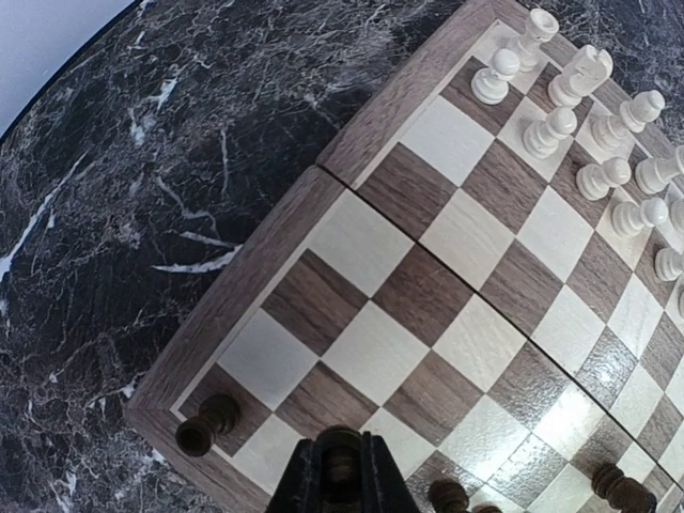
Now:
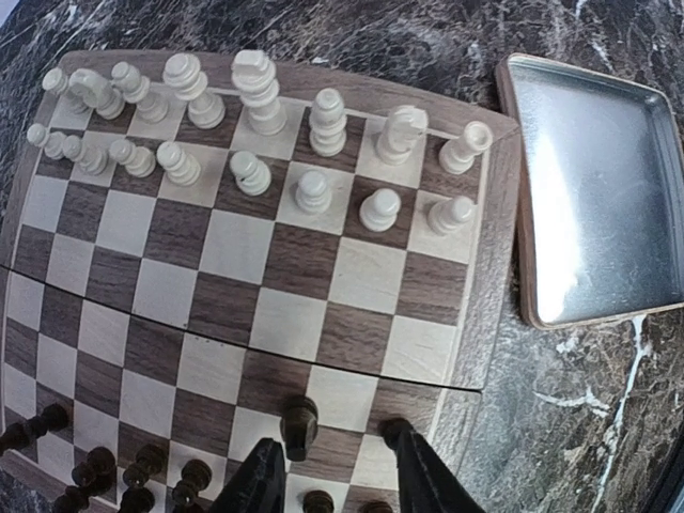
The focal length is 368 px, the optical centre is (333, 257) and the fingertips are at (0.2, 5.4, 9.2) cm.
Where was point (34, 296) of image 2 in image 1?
[386, 248]
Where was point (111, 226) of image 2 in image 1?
[540, 227]
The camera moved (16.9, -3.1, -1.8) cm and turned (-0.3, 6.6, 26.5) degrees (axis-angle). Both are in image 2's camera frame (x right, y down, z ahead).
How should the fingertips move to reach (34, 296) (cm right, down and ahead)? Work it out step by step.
Same point in image 1: (386, 248)
Lens distortion: too large to triangulate
Estimated depth ≈ 15.8 cm
Right of the camera ≈ -16.8 cm
Down from the camera ≈ 2.2 cm
Offset = (right, down, depth) − fingertips = (-16.8, 2.2, 15.8) − (0.2, 5.4, 9.2) = (-17.0, -3.2, 6.6) cm
Between the fingers? no
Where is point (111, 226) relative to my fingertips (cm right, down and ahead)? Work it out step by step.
Same point in image 1: (540, 227)
Lens distortion: too large to triangulate
Estimated depth ≈ 16.2 cm
Right of the camera ≈ -11.2 cm
Down from the camera ≈ -1.6 cm
Offset = (right, down, depth) − fingertips = (-11.2, -1.6, 16.2) − (0.2, 5.4, 9.2) = (-11.4, -7.0, 7.0) cm
Between the fingers? no
